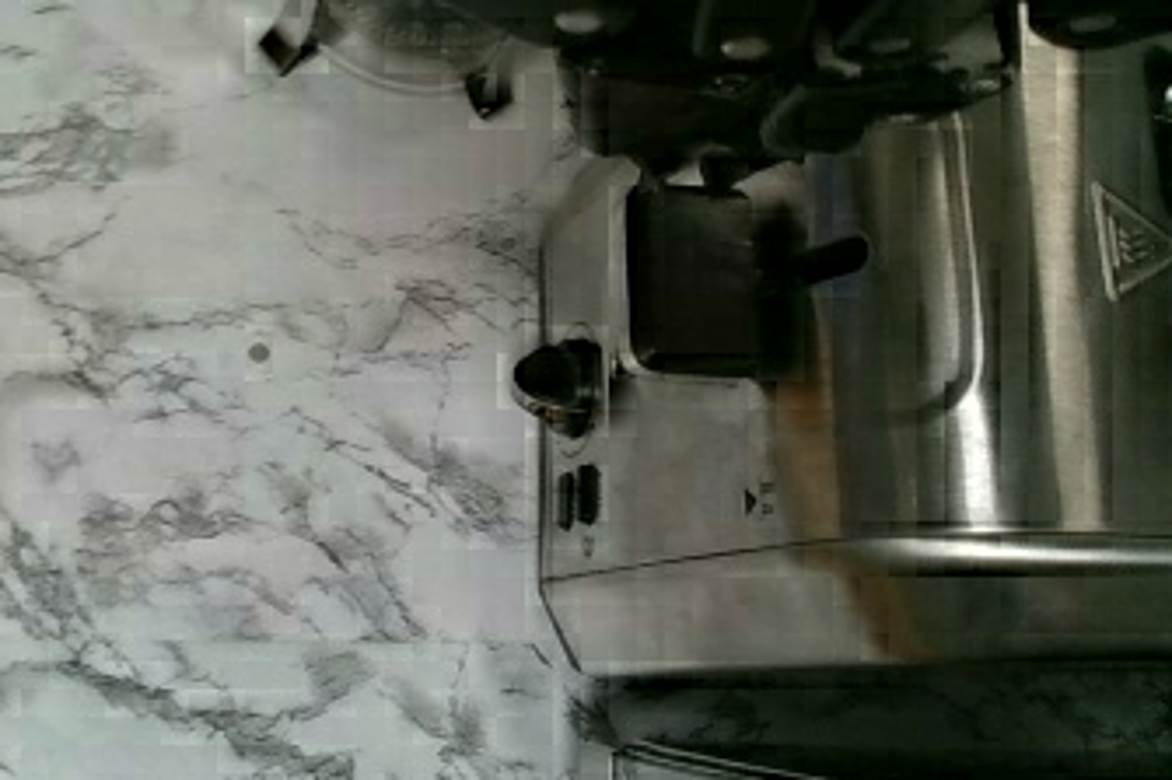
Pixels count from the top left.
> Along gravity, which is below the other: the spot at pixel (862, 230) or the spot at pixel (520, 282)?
The spot at pixel (520, 282)
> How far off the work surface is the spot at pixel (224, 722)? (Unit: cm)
~0.0 centimeters
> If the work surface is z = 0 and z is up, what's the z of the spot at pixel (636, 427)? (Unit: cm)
~8.9 centimeters
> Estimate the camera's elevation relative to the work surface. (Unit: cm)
~32.9 centimeters
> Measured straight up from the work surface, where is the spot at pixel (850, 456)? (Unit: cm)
~16.0 centimeters
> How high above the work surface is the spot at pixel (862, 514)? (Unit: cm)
~16.1 centimeters
